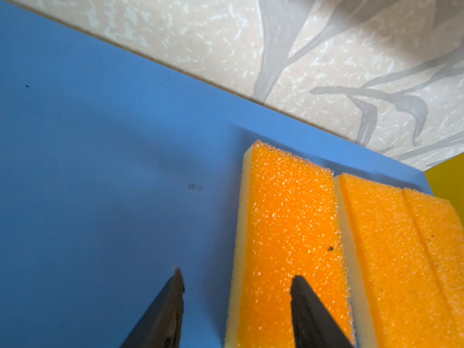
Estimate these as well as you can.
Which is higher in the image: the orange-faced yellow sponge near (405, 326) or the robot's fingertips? The robot's fingertips.
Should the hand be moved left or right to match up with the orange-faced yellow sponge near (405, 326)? Right.
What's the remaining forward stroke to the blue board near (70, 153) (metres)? Roughly 0.061 m.
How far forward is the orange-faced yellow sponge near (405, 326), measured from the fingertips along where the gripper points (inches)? Roughly 1.0 in.
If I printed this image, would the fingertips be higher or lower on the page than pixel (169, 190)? Lower.
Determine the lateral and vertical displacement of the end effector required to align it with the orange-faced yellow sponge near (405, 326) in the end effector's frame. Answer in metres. Right 0.106 m, down 0.069 m.
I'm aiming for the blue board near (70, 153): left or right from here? Left.
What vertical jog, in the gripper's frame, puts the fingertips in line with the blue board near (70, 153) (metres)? Up 0.027 m.
